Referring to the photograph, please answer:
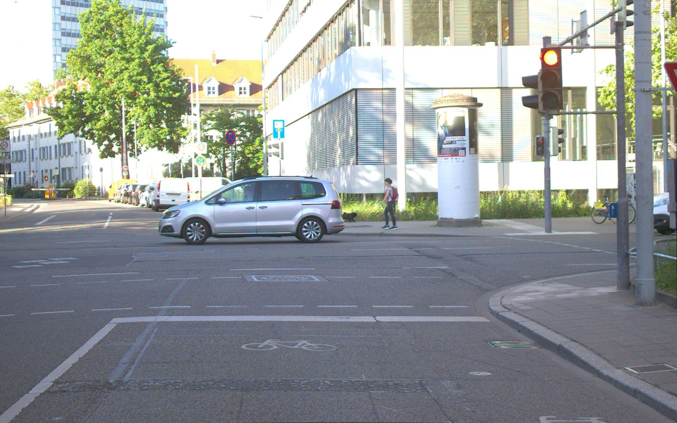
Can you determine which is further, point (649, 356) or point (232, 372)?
point (649, 356)

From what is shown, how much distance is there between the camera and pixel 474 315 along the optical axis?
47.6 ft

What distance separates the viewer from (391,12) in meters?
49.7

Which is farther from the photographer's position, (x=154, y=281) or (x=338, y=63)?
(x=338, y=63)

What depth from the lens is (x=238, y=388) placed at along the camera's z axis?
922cm

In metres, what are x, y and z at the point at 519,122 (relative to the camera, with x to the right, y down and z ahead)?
(7.62, -3.50, 50.25)

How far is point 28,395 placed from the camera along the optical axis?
29.6 feet

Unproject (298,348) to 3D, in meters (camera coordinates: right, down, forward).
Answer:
(-0.36, 1.33, 11.46)

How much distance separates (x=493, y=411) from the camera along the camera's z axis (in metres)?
8.39

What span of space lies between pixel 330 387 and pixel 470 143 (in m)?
29.7

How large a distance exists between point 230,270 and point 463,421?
43.0 ft

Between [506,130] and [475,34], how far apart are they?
4.14 metres

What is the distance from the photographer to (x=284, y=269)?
68.7ft

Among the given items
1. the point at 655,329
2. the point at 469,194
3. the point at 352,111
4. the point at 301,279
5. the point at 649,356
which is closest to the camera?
the point at 649,356

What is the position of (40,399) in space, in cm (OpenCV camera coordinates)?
(-216, 139, 881)

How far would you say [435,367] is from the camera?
10424 mm

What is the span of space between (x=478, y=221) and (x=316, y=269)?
59.9 ft

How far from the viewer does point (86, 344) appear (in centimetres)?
1189

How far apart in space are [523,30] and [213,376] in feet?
139

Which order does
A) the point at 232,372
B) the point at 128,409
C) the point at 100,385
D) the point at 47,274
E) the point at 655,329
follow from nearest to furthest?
the point at 128,409 < the point at 100,385 < the point at 232,372 < the point at 655,329 < the point at 47,274

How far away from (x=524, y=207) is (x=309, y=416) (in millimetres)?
35287

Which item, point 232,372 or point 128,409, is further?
point 232,372

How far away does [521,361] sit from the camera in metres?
10.9
